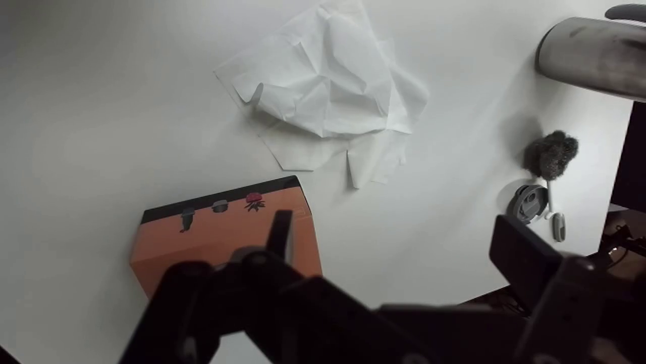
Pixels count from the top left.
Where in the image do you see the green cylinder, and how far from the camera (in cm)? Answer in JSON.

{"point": null, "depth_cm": null}

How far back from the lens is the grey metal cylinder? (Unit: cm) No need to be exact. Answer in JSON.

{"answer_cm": 52}

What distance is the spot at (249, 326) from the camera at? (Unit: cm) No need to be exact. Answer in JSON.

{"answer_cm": 12}

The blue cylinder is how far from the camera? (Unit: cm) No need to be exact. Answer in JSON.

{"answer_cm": null}

